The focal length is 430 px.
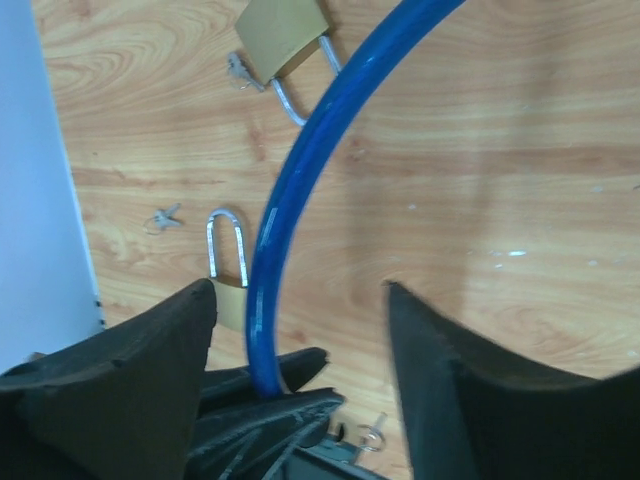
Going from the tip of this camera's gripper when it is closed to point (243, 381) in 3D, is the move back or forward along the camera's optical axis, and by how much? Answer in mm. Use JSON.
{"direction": "forward", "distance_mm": 30}

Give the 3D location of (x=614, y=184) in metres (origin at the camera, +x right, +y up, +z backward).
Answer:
(0.150, 0.028, -0.218)

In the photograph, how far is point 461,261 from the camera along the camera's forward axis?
0.276m

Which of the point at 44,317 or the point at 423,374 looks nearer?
the point at 423,374

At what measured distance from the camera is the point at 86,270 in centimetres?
64.9

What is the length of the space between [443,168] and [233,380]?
175mm

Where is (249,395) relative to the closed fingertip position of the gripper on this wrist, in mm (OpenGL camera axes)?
(-22, -48, -30)

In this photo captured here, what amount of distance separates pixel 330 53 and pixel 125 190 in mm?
305

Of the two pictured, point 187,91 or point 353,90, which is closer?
point 353,90

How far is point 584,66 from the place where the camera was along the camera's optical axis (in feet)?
0.694

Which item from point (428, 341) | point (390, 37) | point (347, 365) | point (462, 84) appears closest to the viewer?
point (428, 341)

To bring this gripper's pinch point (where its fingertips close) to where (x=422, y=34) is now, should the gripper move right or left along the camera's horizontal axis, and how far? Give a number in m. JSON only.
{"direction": "right", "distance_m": 0.038}

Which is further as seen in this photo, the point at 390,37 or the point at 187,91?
the point at 187,91

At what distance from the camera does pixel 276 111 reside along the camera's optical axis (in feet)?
1.072

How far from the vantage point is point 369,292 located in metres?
0.322

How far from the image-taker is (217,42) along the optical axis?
1.118 feet

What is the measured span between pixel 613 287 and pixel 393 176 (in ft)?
0.460

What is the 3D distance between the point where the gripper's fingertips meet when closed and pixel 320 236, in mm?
187

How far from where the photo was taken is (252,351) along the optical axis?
6.24 inches

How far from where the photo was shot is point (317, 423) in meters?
0.193

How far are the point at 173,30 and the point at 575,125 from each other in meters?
0.320

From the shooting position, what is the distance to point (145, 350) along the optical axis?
0.086m

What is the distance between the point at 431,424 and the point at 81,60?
514 millimetres

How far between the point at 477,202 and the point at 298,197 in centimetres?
16.3

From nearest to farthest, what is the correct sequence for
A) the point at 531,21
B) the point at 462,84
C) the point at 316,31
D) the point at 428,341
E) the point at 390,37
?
the point at 428,341 → the point at 390,37 → the point at 531,21 → the point at 462,84 → the point at 316,31

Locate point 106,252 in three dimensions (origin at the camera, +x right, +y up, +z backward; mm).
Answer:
(-267, -16, -532)

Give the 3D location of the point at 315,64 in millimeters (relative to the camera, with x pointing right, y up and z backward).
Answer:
(-3, 122, -296)
